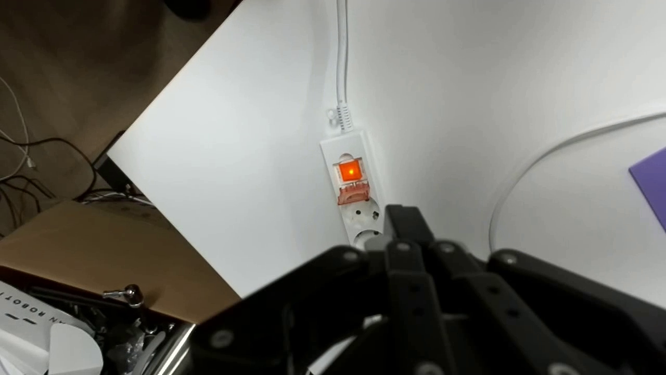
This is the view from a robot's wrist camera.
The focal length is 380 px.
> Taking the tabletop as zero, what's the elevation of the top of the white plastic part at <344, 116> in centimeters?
It reaches 2.4 centimeters.
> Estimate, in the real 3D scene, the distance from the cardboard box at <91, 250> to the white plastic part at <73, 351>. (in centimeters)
It's about 25.1 centimeters.
